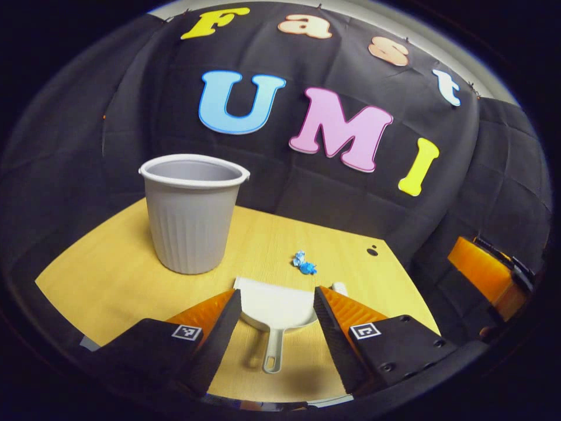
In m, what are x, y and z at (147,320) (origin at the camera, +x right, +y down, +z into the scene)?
(-0.072, 0.068, 0.066)

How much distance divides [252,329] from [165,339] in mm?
240

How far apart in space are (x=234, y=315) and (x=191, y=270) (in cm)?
23.9

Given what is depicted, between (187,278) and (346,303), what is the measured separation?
1.025ft

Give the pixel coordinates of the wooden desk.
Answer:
(123, 274)

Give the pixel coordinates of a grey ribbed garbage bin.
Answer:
[190,214]

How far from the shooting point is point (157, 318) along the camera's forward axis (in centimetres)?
20.1

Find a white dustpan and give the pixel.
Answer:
[274, 308]

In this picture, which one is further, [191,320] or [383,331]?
[191,320]

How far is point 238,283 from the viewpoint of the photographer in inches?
13.00

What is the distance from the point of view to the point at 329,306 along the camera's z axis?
10.6cm

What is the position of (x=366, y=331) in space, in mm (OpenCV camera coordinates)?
(42, 65, 64)

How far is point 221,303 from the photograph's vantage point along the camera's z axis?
11.3cm

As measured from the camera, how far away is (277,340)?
0.200m

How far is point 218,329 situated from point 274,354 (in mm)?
164

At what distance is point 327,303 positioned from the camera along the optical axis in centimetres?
11.1

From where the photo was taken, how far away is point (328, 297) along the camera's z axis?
0.393 ft

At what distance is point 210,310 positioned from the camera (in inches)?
3.91
